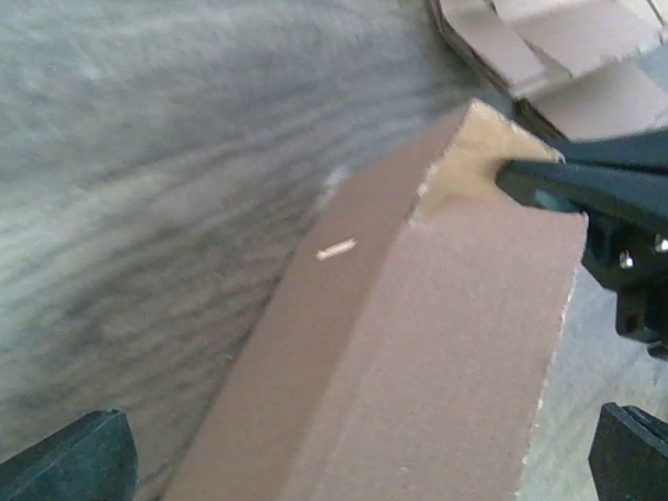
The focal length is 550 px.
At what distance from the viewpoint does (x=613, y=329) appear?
414mm

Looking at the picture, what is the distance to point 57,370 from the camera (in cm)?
18.6

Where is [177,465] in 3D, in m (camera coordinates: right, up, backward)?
(-0.058, -0.080, -0.206)

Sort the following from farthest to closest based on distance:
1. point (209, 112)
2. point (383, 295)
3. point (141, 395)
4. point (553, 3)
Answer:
1. point (553, 3)
2. point (209, 112)
3. point (141, 395)
4. point (383, 295)

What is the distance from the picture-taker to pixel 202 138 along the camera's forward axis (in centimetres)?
22.5

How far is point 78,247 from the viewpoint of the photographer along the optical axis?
19.3 centimetres

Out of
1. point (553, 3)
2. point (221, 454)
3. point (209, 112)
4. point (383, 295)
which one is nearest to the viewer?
point (383, 295)

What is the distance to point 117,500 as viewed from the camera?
0.303 feet

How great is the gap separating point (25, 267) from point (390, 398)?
12.9 cm

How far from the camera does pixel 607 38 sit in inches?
15.09

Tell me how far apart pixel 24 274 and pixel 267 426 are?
0.097m

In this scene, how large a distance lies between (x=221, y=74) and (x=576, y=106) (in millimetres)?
267

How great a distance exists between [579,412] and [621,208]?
23.5cm

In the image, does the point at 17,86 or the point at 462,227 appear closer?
the point at 462,227

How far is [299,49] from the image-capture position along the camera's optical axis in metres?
0.259

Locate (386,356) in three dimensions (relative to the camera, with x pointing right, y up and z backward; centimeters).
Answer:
(1.3, -2.7, -13.9)

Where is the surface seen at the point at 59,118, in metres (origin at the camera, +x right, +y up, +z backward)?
(-0.096, 0.046, -0.193)

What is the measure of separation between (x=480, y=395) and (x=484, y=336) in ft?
0.050

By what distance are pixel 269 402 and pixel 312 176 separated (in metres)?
0.121

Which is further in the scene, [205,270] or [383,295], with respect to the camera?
[205,270]

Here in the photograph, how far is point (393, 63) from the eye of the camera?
29.7 centimetres

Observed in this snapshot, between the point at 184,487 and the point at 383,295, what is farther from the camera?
the point at 184,487

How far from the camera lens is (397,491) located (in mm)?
125
